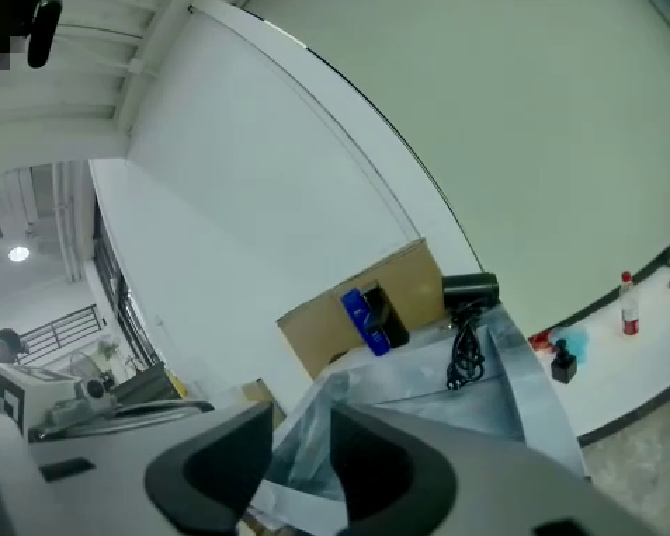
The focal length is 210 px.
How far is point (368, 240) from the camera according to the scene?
1.983 feet

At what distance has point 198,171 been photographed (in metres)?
0.809

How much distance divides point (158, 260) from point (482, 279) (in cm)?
165.2

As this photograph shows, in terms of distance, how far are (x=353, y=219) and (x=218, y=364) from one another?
1.162 metres

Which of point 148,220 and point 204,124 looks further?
point 148,220

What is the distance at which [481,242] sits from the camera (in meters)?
0.619

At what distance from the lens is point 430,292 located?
0.525m

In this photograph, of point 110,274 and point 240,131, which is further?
point 110,274

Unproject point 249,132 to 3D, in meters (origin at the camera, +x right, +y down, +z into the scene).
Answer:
(-0.289, -0.499, 0.673)

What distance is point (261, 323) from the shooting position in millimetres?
847

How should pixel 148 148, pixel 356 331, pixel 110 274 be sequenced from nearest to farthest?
pixel 356 331, pixel 148 148, pixel 110 274

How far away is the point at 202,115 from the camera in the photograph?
73.5cm

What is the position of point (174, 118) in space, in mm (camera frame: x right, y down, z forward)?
(-776, -810, 806)

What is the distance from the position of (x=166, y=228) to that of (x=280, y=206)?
0.852 meters

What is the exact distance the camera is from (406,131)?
0.629 metres

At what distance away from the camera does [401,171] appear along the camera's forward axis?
50.6cm

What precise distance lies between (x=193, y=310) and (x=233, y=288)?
465 mm

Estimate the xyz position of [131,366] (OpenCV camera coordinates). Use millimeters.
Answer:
(-4125, 1926, 2824)

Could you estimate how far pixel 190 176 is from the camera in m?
0.836

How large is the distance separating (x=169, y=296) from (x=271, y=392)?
0.962m

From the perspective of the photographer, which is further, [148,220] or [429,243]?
[148,220]

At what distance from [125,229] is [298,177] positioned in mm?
1772

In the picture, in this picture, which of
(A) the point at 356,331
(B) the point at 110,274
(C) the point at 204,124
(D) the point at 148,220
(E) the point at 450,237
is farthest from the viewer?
(B) the point at 110,274
